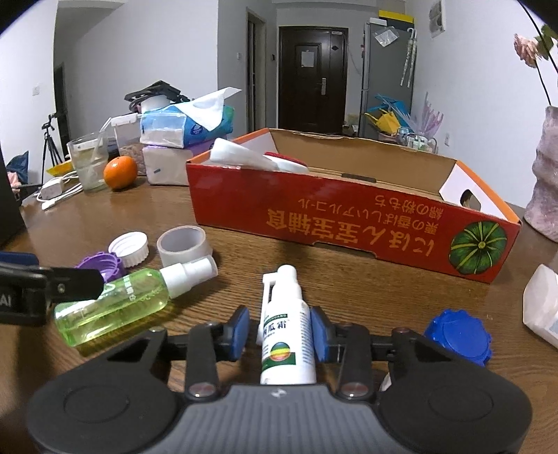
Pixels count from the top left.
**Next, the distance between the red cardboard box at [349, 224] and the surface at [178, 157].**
Around 27.6 cm.

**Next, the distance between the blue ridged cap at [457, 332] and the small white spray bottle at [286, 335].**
Around 11.7 cm.

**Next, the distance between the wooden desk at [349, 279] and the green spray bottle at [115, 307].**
Around 17.7 cm.

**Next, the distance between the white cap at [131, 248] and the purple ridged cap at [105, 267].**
Around 3.2 cm.

